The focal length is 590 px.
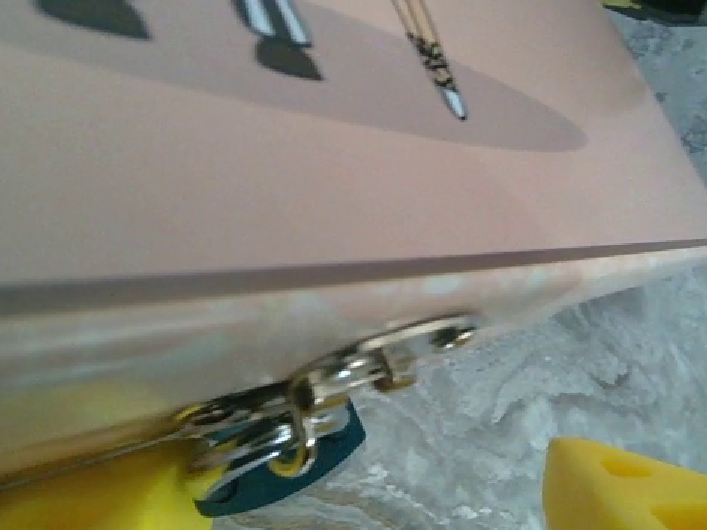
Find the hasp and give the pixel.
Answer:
(401, 347)

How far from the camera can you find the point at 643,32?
1.955 ft

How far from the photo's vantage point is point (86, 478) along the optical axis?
7.6cm

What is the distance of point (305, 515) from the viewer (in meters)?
0.128

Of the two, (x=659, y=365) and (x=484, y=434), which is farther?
(x=659, y=365)

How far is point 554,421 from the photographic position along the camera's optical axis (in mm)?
211

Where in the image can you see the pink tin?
[258, 159]

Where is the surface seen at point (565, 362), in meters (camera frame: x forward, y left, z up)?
(0.236, -0.085, -0.039)

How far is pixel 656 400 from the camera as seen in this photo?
28.2 centimetres

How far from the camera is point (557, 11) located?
113 millimetres

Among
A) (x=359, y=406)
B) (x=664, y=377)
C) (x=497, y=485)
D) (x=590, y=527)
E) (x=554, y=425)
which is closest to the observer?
(x=590, y=527)

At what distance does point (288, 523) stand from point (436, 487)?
1.91 inches

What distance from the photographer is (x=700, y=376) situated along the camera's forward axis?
1.110 ft

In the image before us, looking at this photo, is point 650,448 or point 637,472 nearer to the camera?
point 637,472

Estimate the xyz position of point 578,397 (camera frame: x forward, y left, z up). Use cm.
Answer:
(23.1, -8.9, -5.2)

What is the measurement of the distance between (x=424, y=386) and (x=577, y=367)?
0.327 ft

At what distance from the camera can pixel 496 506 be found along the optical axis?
0.170 meters

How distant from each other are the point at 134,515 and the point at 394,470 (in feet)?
0.304

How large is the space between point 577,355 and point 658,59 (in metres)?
0.483
